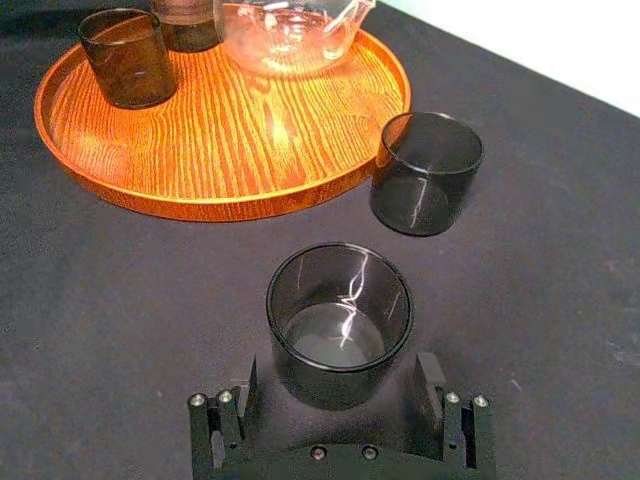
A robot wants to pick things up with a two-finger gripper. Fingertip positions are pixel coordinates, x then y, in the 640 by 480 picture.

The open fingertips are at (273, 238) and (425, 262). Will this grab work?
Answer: No

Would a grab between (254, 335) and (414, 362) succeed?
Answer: Yes

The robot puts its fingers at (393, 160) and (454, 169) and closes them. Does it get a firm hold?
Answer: No

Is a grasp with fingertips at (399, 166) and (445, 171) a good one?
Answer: No

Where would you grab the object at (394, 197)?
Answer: [[361, 156], [486, 189]]

